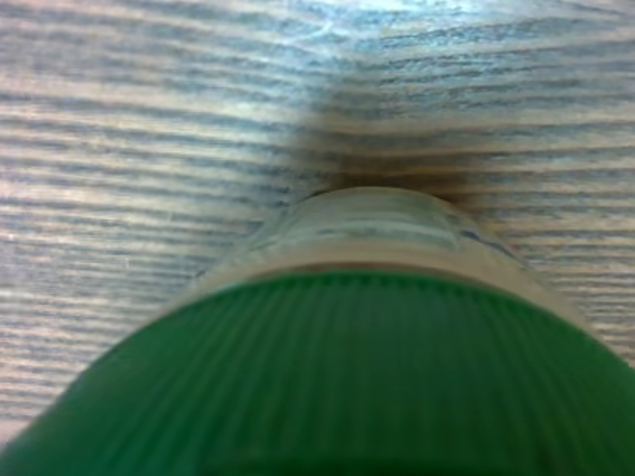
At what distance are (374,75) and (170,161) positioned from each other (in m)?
0.044

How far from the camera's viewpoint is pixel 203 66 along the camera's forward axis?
10.0 centimetres

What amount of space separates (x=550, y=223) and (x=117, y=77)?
9.0cm

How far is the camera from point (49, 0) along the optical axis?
102 mm

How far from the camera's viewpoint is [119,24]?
0.101 m

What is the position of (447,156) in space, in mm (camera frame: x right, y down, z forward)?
(26, -16, 97)

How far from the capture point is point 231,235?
10.7 cm

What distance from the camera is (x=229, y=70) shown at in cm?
10.0

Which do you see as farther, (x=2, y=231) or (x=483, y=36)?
(x=2, y=231)

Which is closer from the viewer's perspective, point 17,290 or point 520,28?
point 520,28

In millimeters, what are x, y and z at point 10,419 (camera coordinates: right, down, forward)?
(-70, 42, 123)

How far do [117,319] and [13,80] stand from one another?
5.2 centimetres

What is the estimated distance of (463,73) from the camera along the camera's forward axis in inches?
3.69

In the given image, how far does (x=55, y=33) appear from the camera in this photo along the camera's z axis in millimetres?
103

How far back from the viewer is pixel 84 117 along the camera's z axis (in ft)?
0.346

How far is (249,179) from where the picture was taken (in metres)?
0.104

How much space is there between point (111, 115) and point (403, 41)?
5.9 centimetres

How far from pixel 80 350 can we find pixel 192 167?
0.049m

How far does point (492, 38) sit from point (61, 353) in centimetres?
11.2

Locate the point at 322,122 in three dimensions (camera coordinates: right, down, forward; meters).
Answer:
(0.001, -0.023, 0.099)
